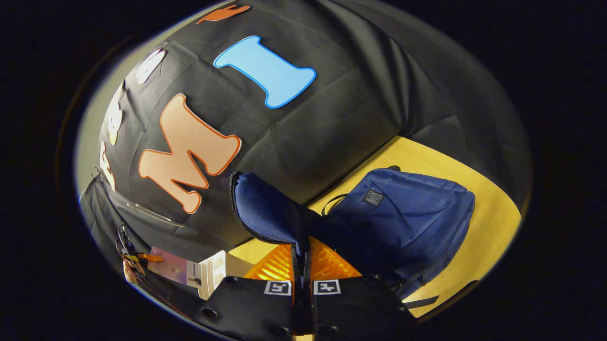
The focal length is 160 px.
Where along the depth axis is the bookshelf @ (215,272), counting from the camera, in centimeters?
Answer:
Its depth is about 29.2 centimeters.
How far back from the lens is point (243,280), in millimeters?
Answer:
Point (243,280) sits about 60 millimeters away.
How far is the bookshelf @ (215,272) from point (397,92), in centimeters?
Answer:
Best guess: 80.9 centimeters.
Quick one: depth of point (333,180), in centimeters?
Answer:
49.3 centimeters, roughly.
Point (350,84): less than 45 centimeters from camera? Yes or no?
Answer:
yes
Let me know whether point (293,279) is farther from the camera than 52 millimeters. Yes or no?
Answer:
yes
